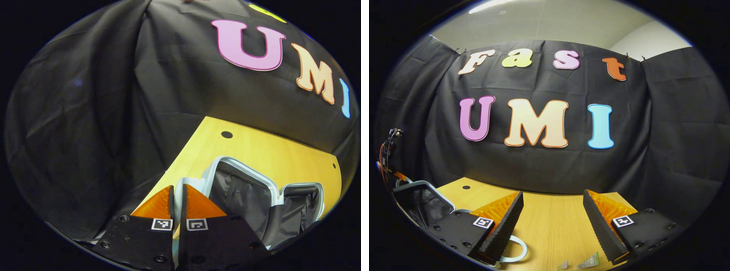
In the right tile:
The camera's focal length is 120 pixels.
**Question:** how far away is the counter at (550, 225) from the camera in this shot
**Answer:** Depth: 37.0 centimeters.

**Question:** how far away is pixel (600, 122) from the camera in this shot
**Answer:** Depth: 67.7 centimeters.

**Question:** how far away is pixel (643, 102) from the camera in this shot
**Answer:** Depth: 68.1 centimeters.

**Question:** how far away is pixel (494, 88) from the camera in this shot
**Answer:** Depth: 64.5 centimeters.

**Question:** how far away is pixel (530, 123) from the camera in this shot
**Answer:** Depth: 65.6 centimeters.

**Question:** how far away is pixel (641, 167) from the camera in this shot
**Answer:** Depth: 69.7 centimeters.

